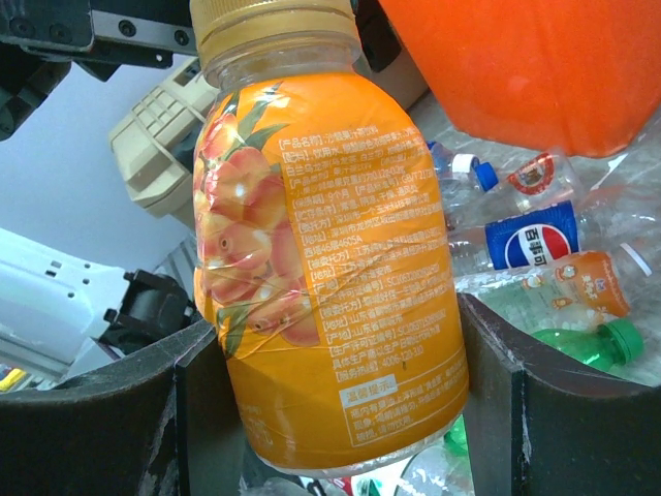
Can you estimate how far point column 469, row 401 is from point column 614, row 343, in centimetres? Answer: 30.0 cm
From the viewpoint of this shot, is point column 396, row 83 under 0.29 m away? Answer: No
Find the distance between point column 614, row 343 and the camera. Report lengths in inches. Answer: 11.8 in
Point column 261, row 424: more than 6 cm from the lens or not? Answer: Yes
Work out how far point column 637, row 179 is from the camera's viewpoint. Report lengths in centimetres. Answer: 39.2 cm
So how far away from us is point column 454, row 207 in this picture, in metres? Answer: 0.461 m
